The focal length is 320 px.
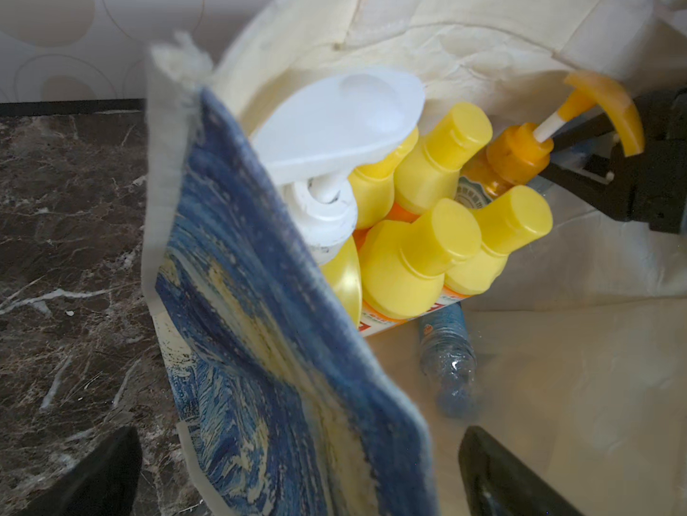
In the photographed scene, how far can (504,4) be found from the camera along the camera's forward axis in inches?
6.49

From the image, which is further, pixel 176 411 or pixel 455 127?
pixel 176 411

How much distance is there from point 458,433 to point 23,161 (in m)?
0.493

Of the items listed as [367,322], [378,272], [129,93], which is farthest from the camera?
[129,93]

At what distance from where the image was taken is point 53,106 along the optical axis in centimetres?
33.2

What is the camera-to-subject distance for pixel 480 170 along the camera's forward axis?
23.7cm

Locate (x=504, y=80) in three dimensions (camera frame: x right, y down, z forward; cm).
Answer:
(9.1, -9.7, 20.2)

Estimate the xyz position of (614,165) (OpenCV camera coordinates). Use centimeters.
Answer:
(15.5, -5.0, 21.1)

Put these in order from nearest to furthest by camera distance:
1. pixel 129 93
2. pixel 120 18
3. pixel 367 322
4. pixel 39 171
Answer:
pixel 367 322
pixel 39 171
pixel 120 18
pixel 129 93

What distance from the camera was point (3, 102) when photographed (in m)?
0.318

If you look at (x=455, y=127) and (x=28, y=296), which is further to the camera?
(x=28, y=296)

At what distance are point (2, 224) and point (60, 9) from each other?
0.209 metres

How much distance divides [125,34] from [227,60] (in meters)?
0.395

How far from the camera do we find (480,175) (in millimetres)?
237

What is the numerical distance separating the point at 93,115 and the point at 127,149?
5.5cm

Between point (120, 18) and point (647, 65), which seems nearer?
point (647, 65)

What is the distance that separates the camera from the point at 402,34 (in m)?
0.149

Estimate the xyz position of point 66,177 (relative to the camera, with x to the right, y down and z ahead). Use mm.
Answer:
(-294, -80, 302)

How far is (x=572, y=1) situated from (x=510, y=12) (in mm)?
31

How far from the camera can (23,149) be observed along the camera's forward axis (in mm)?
293

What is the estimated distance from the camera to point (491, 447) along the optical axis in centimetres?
8.8

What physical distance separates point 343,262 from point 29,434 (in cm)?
29.4

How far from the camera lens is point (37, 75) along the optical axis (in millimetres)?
317
